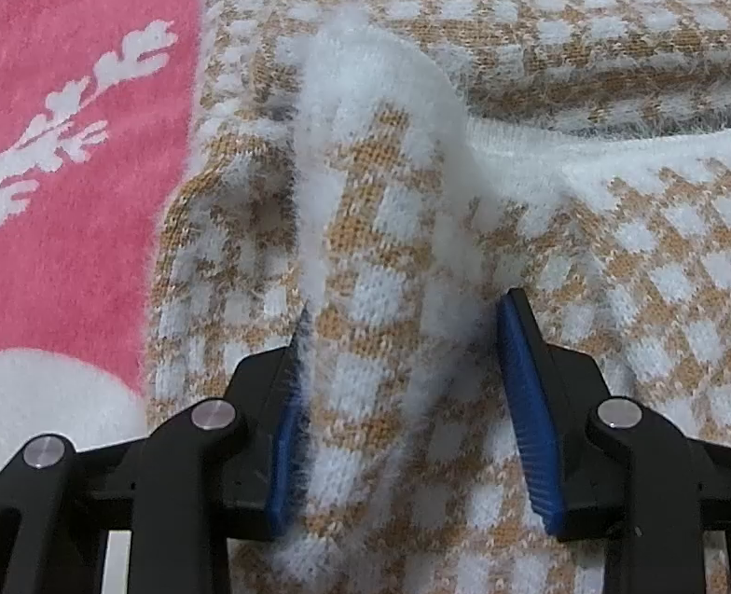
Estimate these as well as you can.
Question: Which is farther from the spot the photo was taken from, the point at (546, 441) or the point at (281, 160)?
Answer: the point at (281, 160)

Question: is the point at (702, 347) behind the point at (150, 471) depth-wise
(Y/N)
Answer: Y

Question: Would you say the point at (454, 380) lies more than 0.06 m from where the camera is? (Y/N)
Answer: Y

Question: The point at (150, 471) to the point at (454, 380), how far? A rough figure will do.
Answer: 0.06 m

